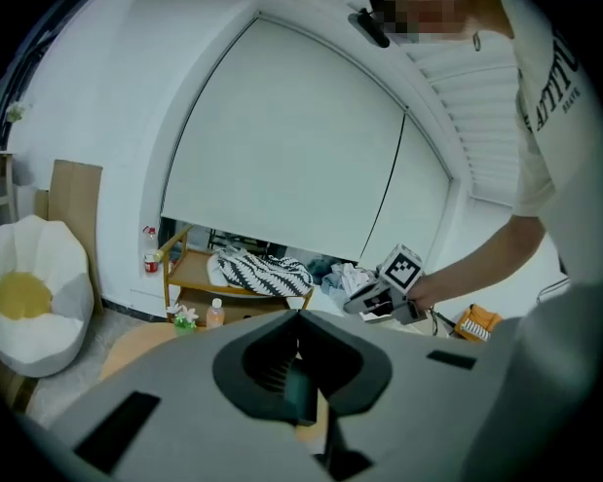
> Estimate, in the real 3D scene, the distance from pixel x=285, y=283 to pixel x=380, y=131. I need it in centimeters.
~159.1 cm.
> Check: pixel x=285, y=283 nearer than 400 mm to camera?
No.
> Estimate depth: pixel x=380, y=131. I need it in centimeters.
~113.9 cm.
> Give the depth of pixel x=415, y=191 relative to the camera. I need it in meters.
~1.582 m.
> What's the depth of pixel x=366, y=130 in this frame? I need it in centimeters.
~109.2 cm.
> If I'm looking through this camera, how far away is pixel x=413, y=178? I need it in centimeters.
~149.9 cm.
